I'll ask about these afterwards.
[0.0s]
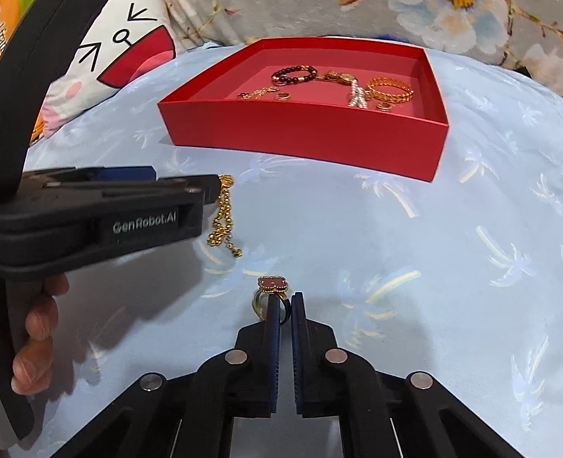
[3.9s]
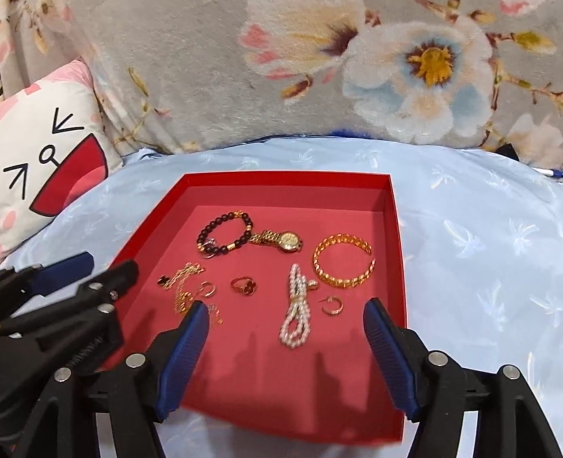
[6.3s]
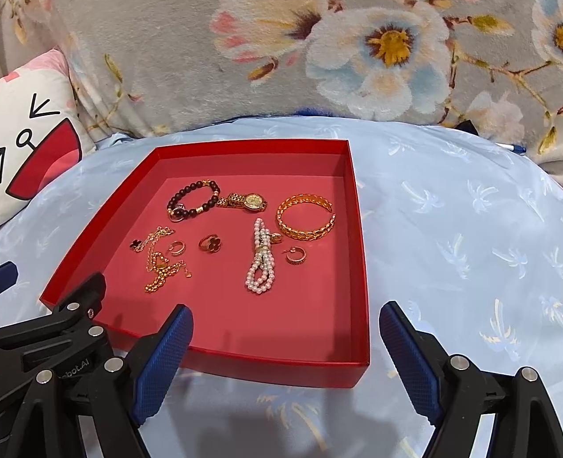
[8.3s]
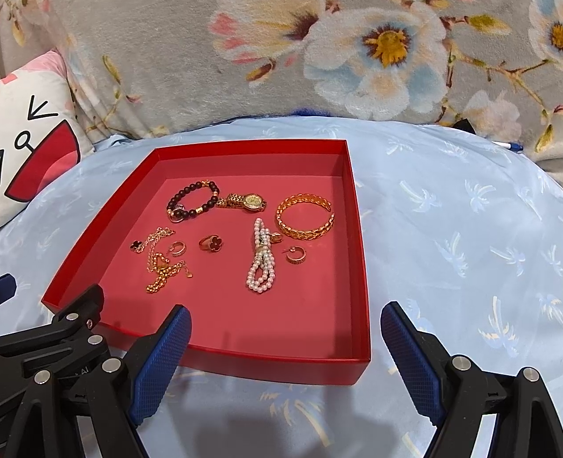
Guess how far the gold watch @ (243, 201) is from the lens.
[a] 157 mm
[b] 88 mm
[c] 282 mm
c
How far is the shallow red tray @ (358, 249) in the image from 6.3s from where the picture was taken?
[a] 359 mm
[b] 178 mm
b
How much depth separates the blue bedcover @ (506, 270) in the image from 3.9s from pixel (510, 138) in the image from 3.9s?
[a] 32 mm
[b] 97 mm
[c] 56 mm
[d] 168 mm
b
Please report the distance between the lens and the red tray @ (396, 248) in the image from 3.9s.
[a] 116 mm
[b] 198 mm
b
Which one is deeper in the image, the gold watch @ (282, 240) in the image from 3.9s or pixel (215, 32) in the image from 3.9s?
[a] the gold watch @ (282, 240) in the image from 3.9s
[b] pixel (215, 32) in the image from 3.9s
b
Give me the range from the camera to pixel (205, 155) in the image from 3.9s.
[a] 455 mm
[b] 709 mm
a
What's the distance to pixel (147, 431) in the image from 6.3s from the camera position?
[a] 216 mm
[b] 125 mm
b
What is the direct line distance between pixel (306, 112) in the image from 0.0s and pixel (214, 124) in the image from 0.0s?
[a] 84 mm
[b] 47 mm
a
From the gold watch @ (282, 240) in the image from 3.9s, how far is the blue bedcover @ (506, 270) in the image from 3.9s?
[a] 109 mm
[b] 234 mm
b
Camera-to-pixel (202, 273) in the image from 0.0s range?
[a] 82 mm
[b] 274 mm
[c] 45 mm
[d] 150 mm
d
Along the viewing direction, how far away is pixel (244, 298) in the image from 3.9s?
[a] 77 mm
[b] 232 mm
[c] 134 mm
b
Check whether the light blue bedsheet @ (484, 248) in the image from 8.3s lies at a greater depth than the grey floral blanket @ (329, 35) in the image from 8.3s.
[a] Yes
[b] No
b
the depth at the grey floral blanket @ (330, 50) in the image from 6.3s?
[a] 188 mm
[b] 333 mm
b
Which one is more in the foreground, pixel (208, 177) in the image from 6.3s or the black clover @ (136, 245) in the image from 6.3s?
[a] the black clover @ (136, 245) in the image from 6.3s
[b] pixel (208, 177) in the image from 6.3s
a
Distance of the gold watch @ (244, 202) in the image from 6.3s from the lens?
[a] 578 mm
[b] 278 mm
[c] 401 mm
b
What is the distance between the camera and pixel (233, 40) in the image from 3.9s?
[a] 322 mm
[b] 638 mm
a
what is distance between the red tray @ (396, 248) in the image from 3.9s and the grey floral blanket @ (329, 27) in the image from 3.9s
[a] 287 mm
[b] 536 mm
a
